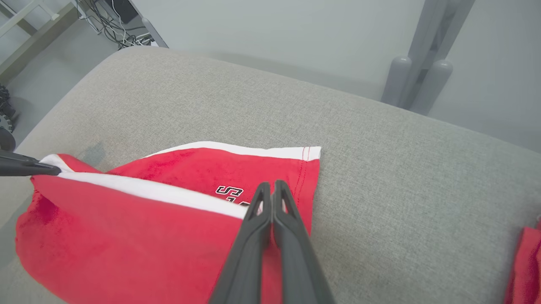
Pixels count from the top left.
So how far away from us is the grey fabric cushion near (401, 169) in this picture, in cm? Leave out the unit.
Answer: 20.7
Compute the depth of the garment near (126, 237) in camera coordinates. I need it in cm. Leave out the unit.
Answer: 16.7
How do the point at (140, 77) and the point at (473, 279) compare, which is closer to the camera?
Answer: point at (473, 279)
